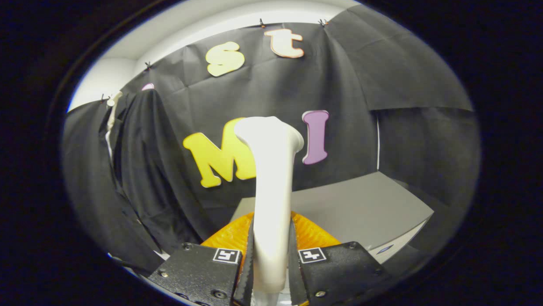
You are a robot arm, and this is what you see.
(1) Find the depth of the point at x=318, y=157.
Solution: about 65.7 cm
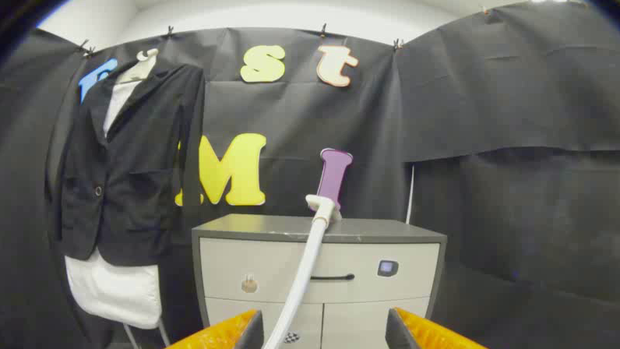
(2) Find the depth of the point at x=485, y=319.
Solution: about 49.2 cm
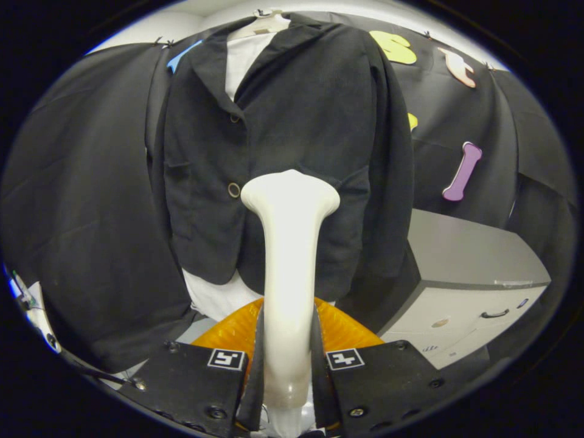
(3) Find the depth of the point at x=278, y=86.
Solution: about 21.1 cm
